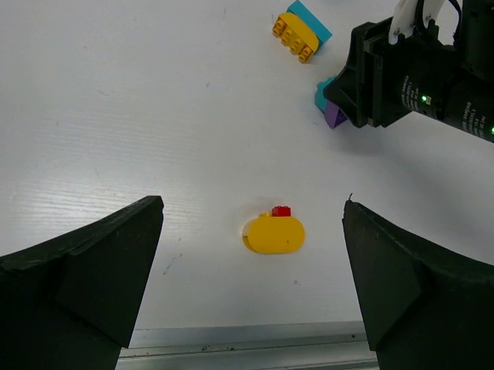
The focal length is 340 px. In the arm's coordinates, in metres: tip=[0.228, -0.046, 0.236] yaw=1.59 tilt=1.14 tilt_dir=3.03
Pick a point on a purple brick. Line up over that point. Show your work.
Purple brick: pixel (335, 116)
Where the gripper would land: (202, 231)
Error right in the picture ≈ 0.152 m
Error up in the picture ≈ 0.139 m
Picture right, in the arm's axes = (cos(yaw), sin(yaw)) = (cos(1.59), sin(1.59)) = (-0.019, 1.000)
Picture up, in the arm's axes = (-sin(yaw), cos(yaw)) = (-1.000, -0.019)
Move = error right · picture right + error up · picture up = 0.152 · (-0.019, 1.000) + 0.139 · (-1.000, -0.019) = (-0.142, 0.149) m
Target = tip + move = (0.228, -0.046) + (-0.142, 0.149) = (0.086, 0.103) m
Distance to move = √((-0.142)² + 0.149²) = 0.206 m
Lined up to begin with (within 0.02 m)? 0.206 ≥ 0.02, so no
